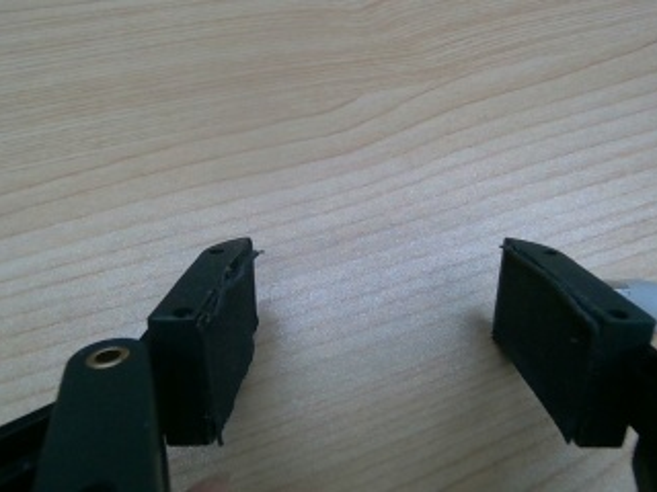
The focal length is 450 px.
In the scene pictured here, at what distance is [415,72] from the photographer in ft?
0.509

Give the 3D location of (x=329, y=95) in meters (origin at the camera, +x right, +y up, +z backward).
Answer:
(0.000, 0.051, -0.150)

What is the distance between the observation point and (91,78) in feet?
0.509

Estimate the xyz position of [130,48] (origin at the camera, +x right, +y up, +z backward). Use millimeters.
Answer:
(-73, 73, -164)

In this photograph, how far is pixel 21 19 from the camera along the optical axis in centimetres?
17.3

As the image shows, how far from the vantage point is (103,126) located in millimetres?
144

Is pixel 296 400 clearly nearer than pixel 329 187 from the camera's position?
Yes

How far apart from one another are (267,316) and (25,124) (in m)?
0.107

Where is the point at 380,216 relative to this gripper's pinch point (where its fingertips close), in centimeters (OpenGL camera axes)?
(0.4, 1.6, -1.2)

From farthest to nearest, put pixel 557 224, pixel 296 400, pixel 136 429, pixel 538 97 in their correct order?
pixel 538 97 → pixel 557 224 → pixel 296 400 → pixel 136 429

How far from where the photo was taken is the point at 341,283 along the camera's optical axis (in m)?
0.115

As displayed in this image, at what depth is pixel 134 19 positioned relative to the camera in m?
0.172

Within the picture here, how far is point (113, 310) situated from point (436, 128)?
0.353ft

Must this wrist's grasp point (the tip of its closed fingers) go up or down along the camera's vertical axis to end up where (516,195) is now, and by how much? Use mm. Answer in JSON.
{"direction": "up", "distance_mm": 22}

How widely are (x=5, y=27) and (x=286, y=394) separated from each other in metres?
0.178

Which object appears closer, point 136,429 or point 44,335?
point 136,429

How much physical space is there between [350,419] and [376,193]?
62 mm

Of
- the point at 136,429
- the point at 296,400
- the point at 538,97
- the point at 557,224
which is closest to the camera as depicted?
the point at 136,429

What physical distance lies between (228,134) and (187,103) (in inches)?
0.82

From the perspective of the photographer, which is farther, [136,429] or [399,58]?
[399,58]

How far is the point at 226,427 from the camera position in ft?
0.322

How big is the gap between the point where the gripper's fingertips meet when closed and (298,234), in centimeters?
2.3

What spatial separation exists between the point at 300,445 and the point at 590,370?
0.059 metres

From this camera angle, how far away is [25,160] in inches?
5.38

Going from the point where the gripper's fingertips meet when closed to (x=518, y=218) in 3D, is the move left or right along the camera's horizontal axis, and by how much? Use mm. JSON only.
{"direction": "right", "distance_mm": 43}

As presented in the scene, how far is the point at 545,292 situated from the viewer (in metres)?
0.077

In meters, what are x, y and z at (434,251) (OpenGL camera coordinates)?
(0.028, -0.001, -0.119)
